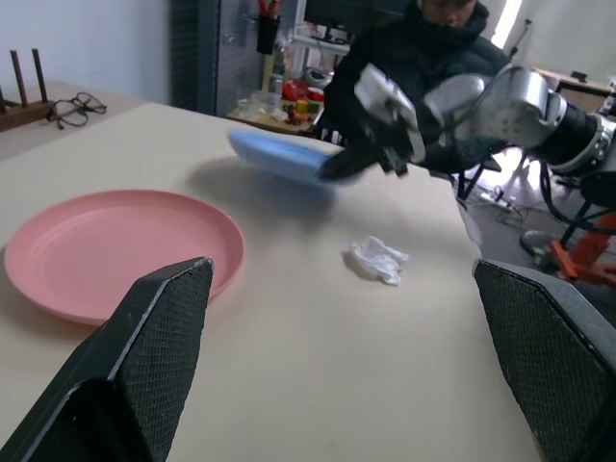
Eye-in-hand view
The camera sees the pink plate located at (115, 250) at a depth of 349 millimeters.
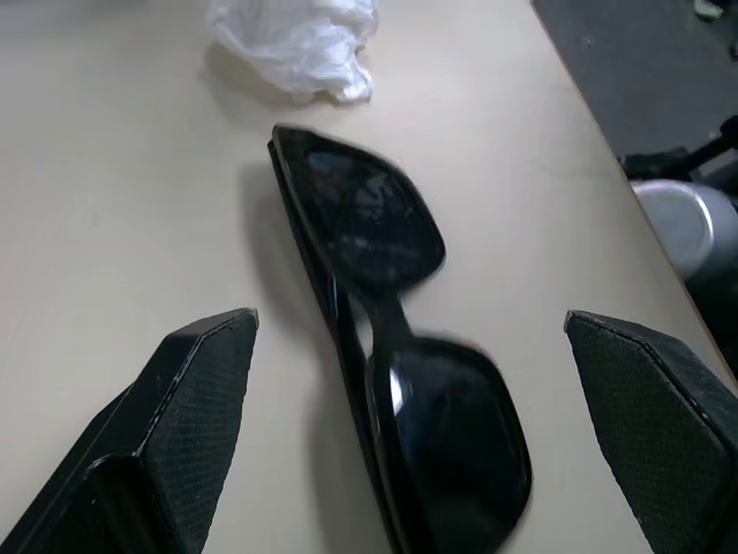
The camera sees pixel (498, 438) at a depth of 122 millimeters.
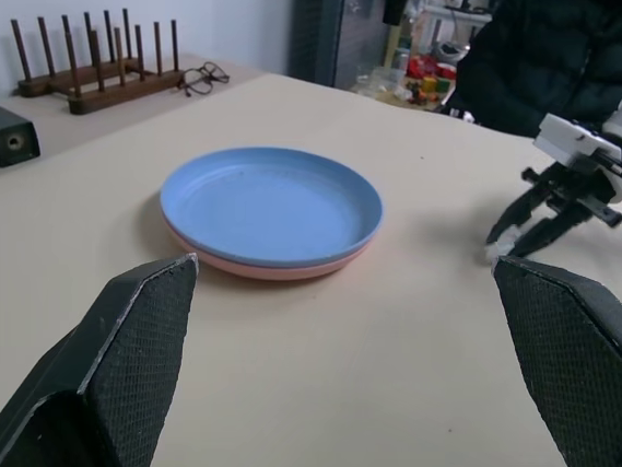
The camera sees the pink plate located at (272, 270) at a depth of 303 millimeters.
